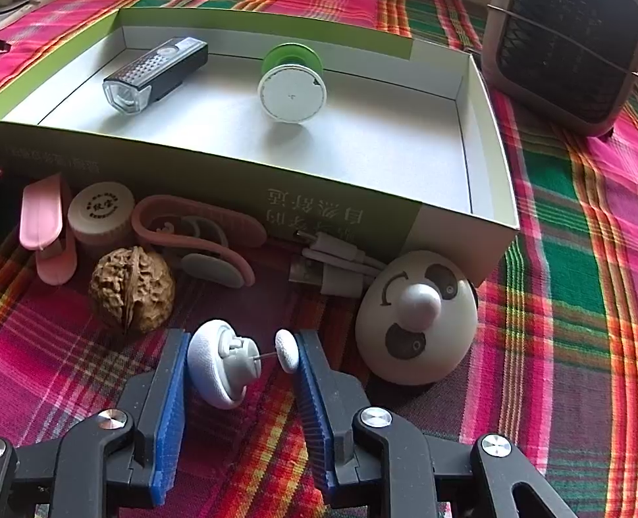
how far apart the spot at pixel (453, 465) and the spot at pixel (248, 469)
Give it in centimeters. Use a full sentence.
The vector from the spot at pixel (453, 465) to the spot at pixel (248, 469) has a length of 6.0cm.

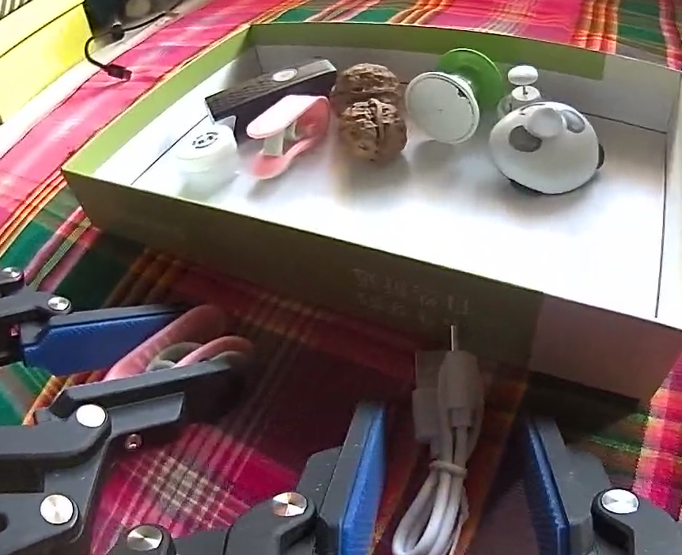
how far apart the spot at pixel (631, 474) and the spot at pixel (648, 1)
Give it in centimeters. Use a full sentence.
The vector from the spot at pixel (631, 474) to the spot at pixel (648, 1) has a length of 41.8cm.

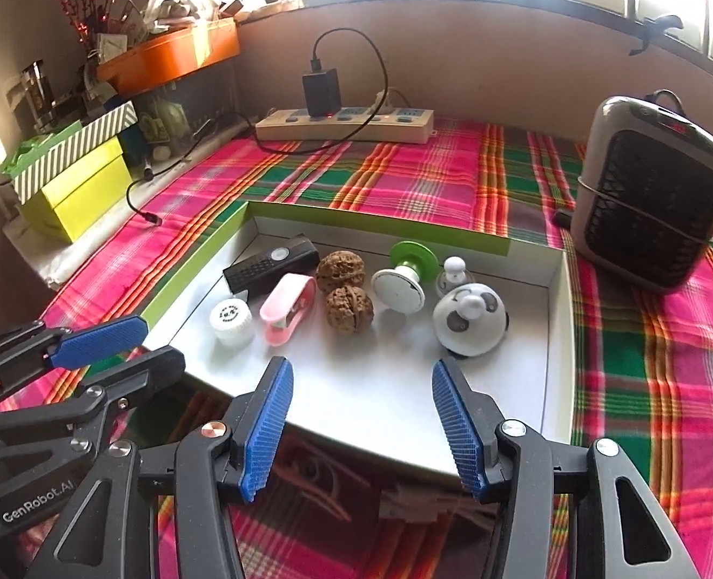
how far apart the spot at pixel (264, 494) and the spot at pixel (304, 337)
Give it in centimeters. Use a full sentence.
The vector from the spot at pixel (264, 494) to the spot at pixel (304, 337) has a length of 9.5cm.

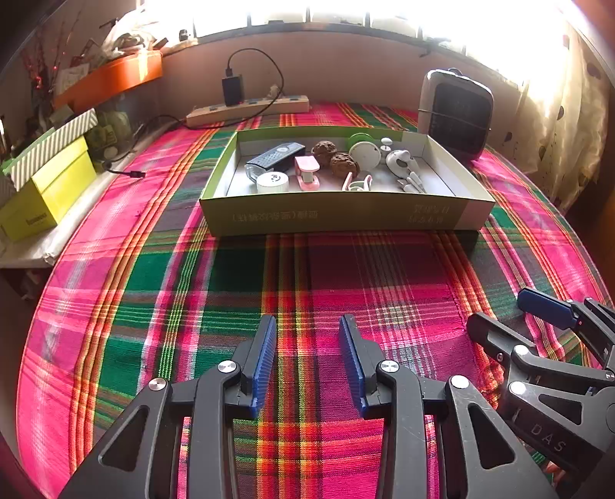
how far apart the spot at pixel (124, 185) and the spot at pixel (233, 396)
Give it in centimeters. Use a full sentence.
The vector from the spot at pixel (124, 185) to the spot at pixel (233, 396) has a length of 32.3cm.

